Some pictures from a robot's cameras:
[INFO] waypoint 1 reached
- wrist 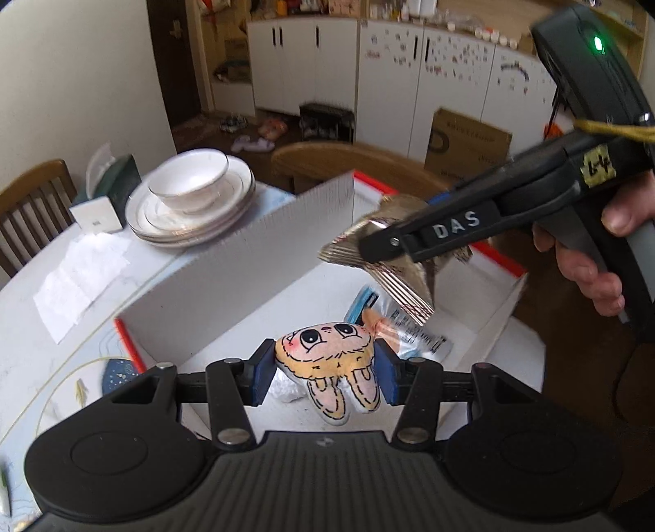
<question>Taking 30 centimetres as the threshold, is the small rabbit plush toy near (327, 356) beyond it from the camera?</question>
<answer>no</answer>
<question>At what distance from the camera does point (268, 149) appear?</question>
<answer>211.7 centimetres</answer>
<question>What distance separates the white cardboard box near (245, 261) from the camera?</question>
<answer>28.2 centimetres</answer>
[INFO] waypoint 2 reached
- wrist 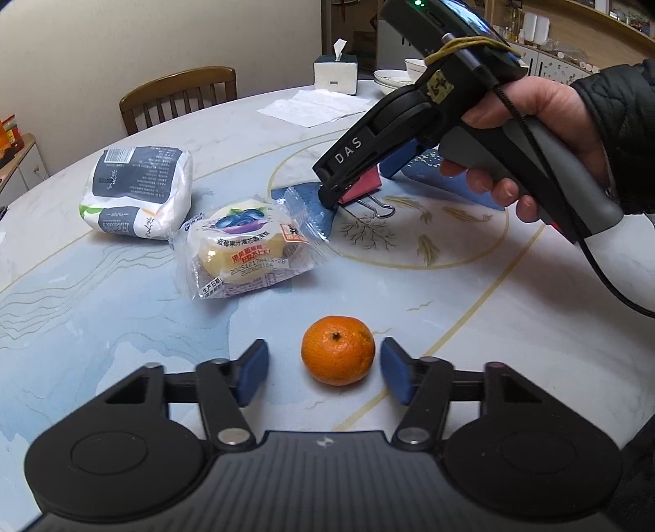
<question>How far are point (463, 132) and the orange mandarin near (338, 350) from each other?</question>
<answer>14.2 centimetres</answer>
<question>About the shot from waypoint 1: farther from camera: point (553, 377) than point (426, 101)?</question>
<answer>no</answer>
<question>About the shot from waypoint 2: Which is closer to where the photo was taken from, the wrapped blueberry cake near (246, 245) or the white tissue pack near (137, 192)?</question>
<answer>the wrapped blueberry cake</answer>
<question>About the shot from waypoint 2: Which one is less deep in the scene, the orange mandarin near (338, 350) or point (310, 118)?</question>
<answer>the orange mandarin near (338, 350)</answer>
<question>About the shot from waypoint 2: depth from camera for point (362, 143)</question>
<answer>16.7 centimetres</answer>
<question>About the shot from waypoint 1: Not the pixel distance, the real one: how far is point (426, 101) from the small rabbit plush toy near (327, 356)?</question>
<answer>183.3 centimetres</answer>
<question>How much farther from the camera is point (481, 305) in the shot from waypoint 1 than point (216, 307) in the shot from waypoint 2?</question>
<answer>9.1 centimetres</answer>
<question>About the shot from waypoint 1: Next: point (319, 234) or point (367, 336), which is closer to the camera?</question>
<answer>point (367, 336)</answer>
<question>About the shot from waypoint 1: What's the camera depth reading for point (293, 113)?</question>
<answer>218.9 centimetres</answer>
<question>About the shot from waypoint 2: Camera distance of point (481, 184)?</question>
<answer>17.0 centimetres</answer>
